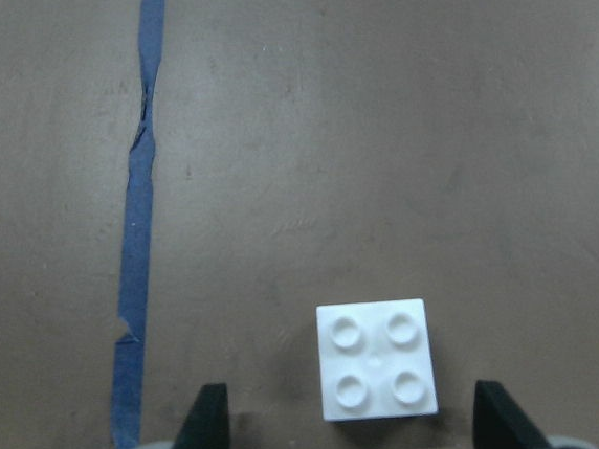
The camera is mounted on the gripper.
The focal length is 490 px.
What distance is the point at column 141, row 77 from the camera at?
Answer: The point at column 141, row 77 sits about 19.4 centimetres away.
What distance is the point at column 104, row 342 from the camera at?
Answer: The point at column 104, row 342 sits about 16.5 centimetres away.
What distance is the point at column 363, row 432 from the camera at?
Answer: The point at column 363, row 432 sits about 15.0 centimetres away.
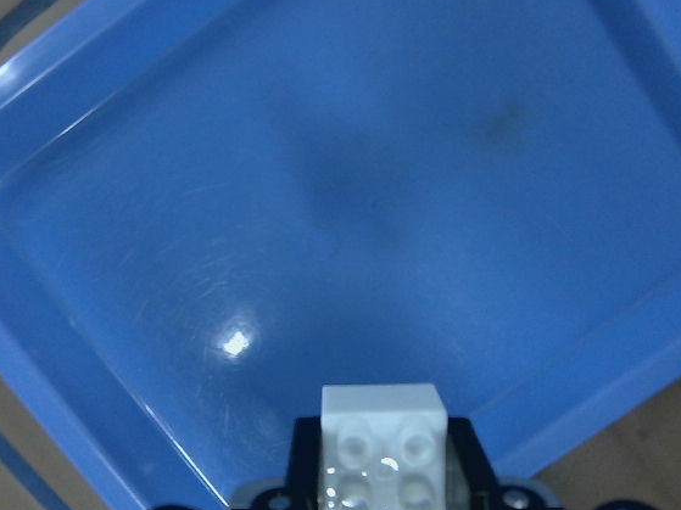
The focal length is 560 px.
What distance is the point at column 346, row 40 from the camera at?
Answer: The point at column 346, row 40 sits about 24.7 centimetres away.
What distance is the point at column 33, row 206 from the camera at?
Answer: The point at column 33, row 206 sits about 25.9 centimetres away.
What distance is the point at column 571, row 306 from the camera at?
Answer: The point at column 571, row 306 sits about 26.2 centimetres away.
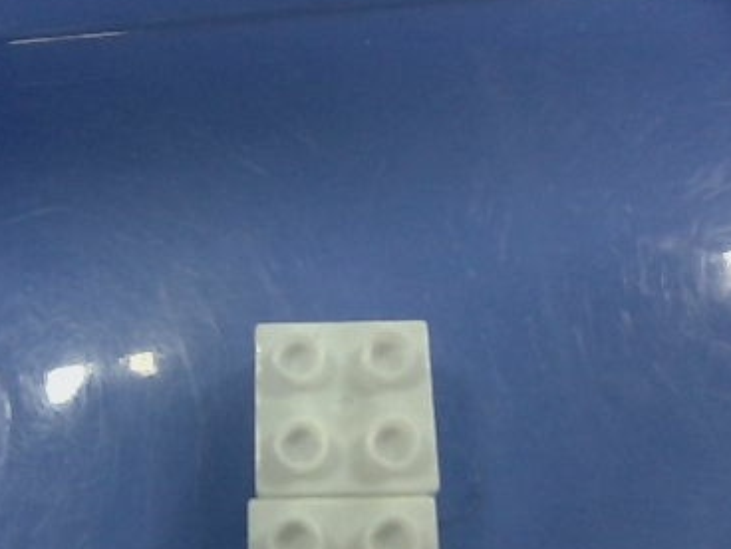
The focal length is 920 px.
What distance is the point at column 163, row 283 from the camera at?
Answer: The point at column 163, row 283 sits about 19.4 centimetres away.
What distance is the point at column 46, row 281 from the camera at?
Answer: The point at column 46, row 281 sits about 19.2 centimetres away.
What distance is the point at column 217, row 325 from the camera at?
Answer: The point at column 217, row 325 sits about 19.1 centimetres away.
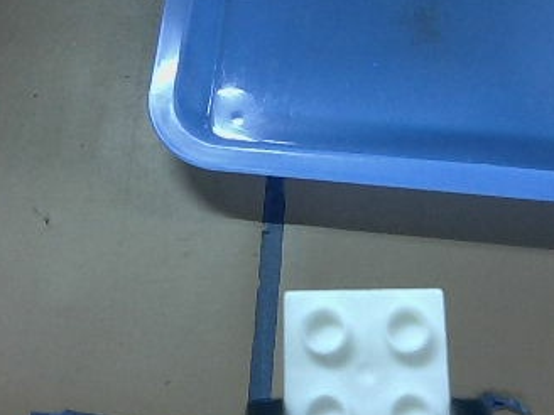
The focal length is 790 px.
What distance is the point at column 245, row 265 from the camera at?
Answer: The point at column 245, row 265 sits about 37.4 centimetres away.
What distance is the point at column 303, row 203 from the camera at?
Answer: The point at column 303, row 203 sits about 38.0 centimetres away.
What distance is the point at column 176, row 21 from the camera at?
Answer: The point at column 176, row 21 sits about 37.8 centimetres away.
